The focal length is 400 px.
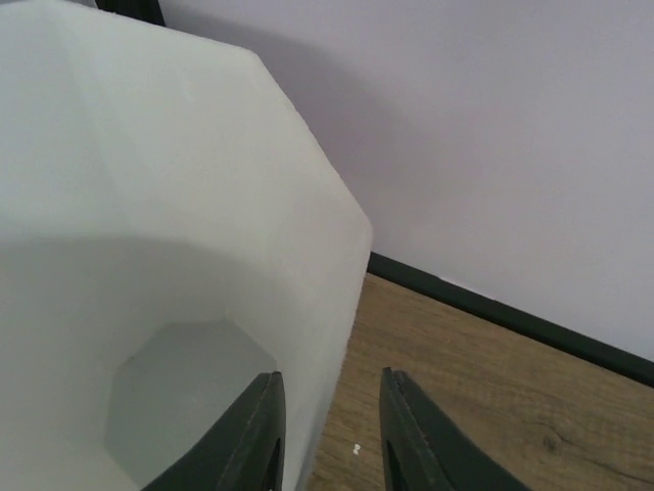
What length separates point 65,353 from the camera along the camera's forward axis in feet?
0.778

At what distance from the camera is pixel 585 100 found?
0.225 meters

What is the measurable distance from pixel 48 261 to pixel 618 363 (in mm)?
509

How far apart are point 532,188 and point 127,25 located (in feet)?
0.882

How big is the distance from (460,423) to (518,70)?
0.974ft

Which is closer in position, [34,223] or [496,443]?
[34,223]

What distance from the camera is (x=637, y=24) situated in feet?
0.615

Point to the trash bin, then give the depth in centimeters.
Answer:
[154,205], 23.7 centimeters

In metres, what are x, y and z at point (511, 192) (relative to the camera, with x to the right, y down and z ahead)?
(0.137, -0.043, 0.302)

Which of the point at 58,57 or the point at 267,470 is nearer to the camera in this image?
the point at 267,470

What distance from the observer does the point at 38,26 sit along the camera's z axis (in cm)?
15.8

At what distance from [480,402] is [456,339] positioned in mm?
62

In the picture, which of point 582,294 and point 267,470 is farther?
point 582,294

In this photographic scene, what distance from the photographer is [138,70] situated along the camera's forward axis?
172 millimetres

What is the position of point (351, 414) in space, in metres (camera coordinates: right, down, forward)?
(0.018, 0.150, 0.363)

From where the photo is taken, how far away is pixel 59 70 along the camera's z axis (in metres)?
0.171

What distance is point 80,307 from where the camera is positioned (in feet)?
0.802

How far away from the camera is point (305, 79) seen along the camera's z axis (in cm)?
29.0
